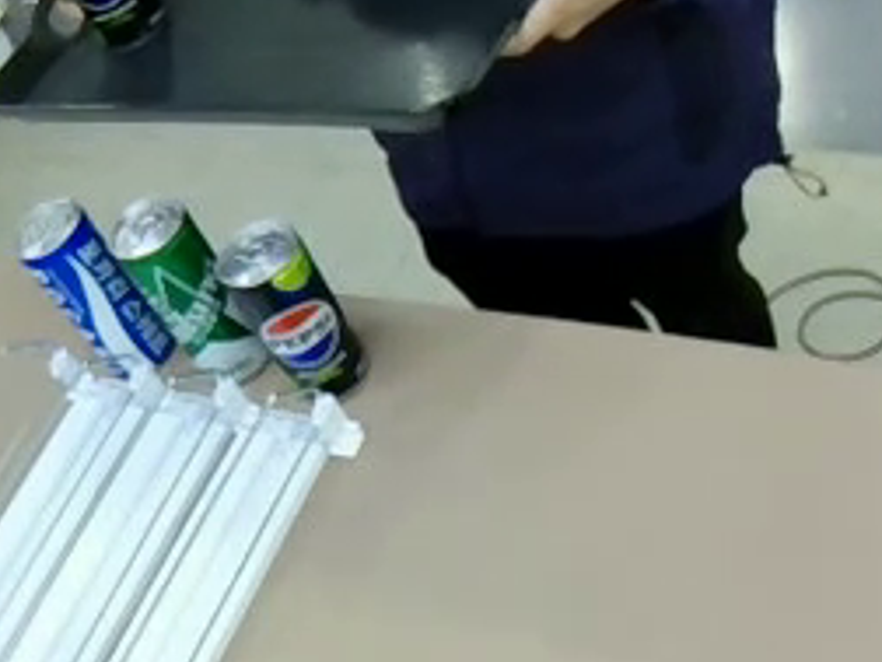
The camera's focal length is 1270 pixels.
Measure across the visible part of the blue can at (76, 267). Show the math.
Physical span ≈ 12.5 cm
Edges: (35, 208), (141, 360)
Span in the image = √((141 − 35)² + (360 − 208)²) = 185 px
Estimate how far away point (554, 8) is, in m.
0.573
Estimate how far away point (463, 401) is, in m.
0.740
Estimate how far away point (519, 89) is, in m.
0.858
